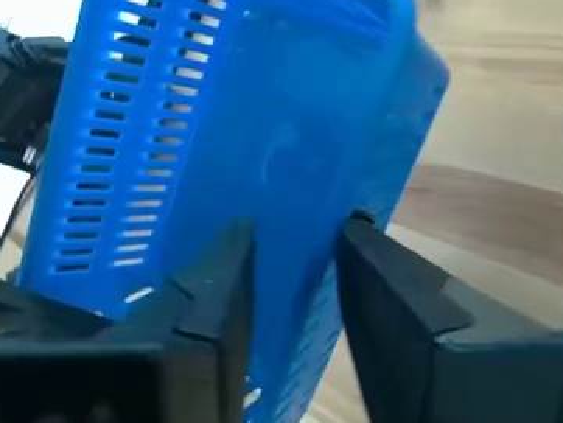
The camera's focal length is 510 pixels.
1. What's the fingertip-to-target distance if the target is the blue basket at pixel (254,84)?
64 millimeters
